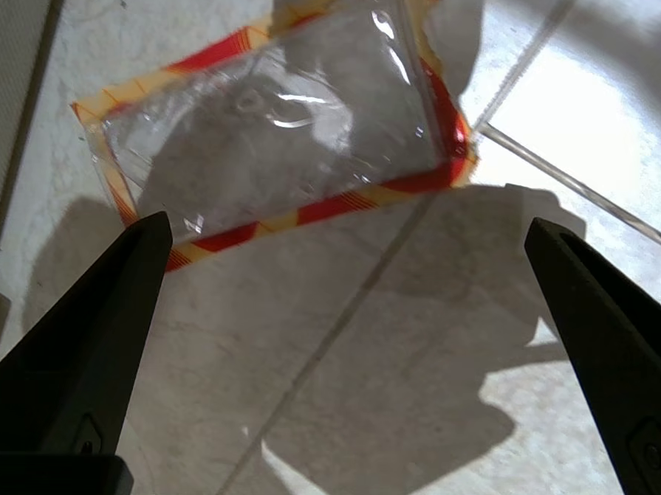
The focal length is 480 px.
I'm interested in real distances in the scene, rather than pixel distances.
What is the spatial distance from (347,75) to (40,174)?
0.391ft

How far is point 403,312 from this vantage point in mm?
168

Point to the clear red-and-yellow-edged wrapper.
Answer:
[280,127]

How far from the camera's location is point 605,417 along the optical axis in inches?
3.52

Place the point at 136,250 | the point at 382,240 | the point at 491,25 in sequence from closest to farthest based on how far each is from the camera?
the point at 136,250
the point at 491,25
the point at 382,240

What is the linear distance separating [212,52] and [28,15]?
2.29 inches

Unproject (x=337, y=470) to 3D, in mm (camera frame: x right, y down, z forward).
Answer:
(3, 90, 192)

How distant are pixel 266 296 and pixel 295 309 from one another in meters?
0.011

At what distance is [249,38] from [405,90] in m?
0.051

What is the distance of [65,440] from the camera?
6.5 cm

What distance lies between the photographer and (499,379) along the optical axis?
16.9cm

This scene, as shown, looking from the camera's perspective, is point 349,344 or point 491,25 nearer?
point 491,25

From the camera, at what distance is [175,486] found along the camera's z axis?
0.209 meters

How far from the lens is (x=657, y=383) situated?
0.075m

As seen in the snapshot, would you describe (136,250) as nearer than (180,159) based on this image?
Yes

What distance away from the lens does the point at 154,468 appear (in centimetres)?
20.8

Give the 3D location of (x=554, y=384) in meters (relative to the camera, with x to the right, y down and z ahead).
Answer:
(0.076, 0.047, 0.166)

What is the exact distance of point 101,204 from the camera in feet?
0.570
